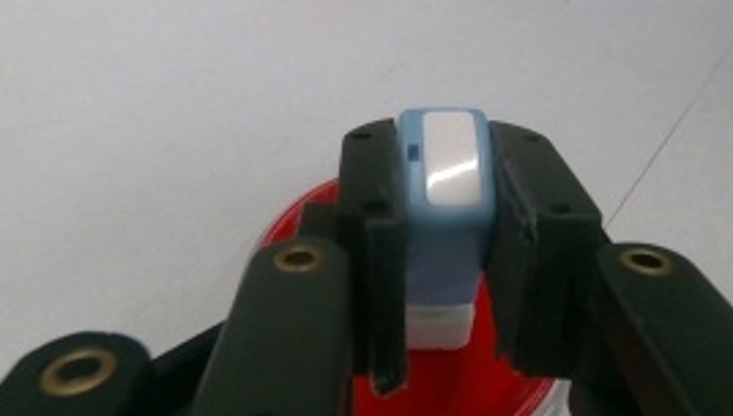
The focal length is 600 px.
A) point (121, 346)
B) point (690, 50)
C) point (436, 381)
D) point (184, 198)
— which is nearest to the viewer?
point (121, 346)

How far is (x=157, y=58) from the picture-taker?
0.659 feet

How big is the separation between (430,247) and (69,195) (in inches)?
4.54

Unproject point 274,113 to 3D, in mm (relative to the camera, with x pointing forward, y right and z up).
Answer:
(189, -28, 29)

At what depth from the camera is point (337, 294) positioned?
0.072m

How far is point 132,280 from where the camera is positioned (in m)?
0.154

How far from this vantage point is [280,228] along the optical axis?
0.141m

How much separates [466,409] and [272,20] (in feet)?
0.498

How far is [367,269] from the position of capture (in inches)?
3.30

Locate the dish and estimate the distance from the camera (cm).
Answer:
(463,406), 12.4 cm

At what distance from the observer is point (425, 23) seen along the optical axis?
21.6cm

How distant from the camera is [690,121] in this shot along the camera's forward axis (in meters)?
0.193

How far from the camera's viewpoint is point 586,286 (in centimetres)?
8.2

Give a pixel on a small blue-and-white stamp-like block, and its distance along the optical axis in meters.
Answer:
(444, 176), 0.099 meters

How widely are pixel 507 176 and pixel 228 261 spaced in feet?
0.292

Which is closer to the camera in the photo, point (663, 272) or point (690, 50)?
point (663, 272)

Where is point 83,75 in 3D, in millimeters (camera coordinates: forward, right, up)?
(195, -90, 42)

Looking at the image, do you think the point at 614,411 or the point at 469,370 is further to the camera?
the point at 469,370

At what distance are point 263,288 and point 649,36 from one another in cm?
20.1
